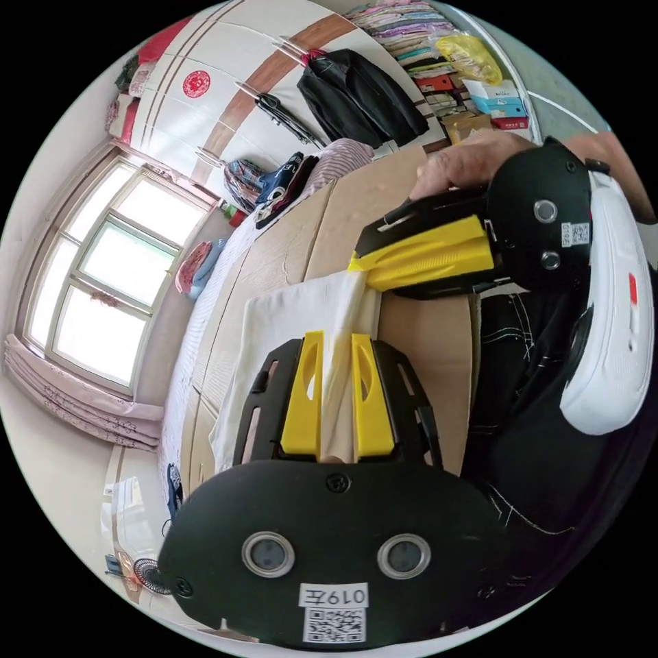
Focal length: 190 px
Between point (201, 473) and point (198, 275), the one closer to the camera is point (201, 473).
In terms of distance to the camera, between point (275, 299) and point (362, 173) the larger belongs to point (362, 173).
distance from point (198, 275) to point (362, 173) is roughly 7.9 ft
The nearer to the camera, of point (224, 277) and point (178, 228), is point (224, 277).
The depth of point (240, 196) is 7.1 ft.
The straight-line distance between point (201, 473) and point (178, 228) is 12.9 ft.
